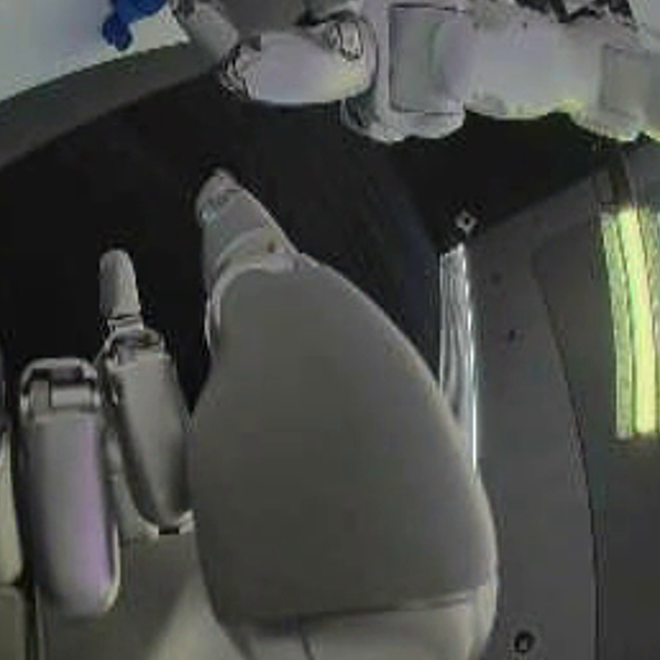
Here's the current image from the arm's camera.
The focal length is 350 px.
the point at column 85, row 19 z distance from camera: 6 in
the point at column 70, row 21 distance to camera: 6 in
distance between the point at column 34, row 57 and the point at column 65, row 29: 1 in
